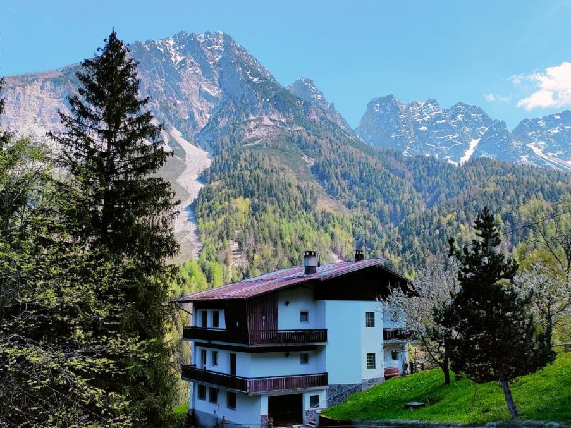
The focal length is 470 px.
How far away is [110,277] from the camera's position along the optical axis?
15441 millimetres

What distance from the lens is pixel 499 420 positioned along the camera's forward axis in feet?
72.5

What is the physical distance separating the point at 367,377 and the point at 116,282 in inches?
1071

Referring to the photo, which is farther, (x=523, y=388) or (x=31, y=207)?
(x=523, y=388)

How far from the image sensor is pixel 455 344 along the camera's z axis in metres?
21.5

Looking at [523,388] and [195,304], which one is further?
[195,304]

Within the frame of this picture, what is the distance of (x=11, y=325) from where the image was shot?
506 inches

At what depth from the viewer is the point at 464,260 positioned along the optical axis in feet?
72.3

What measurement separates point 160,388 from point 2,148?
10029mm

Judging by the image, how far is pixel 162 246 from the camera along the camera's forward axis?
18.3m

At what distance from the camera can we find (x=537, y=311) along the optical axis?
37.7 m

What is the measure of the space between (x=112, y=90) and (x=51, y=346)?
10668 mm

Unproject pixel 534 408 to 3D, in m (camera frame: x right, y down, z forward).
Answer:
(12.01, 9.42, 22.80)

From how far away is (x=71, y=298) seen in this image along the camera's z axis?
13386mm

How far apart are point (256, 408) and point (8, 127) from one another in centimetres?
2495

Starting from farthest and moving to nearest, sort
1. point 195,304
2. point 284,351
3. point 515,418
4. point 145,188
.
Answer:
point 195,304, point 284,351, point 515,418, point 145,188

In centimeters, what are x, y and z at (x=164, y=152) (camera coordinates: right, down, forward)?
(-509, -259, 1974)

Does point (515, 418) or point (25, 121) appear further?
point (25, 121)

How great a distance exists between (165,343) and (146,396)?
209 centimetres

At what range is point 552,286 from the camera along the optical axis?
3952 centimetres

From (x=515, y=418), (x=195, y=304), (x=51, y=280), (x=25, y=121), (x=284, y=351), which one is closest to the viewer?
(x=51, y=280)

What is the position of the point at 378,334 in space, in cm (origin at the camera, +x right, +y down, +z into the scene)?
(760, 993, 3856)

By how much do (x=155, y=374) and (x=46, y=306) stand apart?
5770mm
